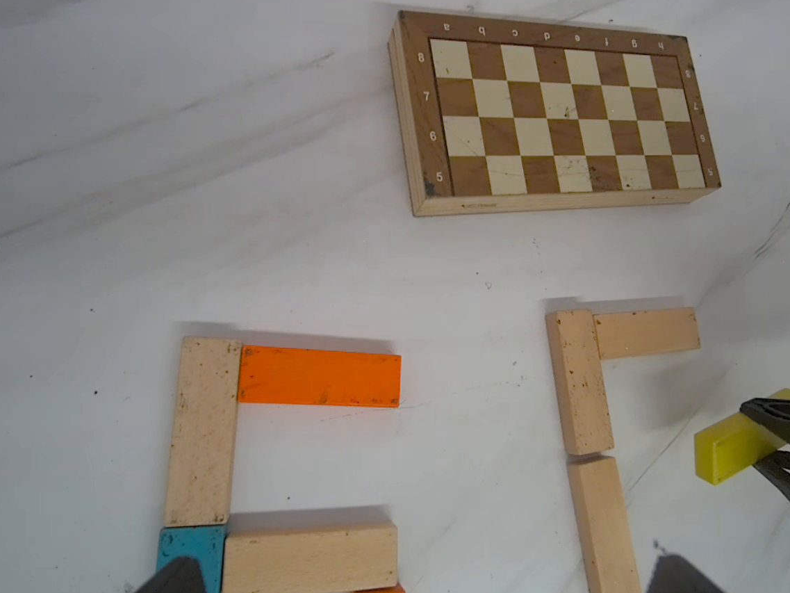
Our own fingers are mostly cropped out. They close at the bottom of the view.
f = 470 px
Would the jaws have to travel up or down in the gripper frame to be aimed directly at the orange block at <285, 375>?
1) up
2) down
2)
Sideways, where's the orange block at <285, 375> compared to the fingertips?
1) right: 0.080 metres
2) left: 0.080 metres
2)
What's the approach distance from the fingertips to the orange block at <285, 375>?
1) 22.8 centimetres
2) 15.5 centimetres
2)
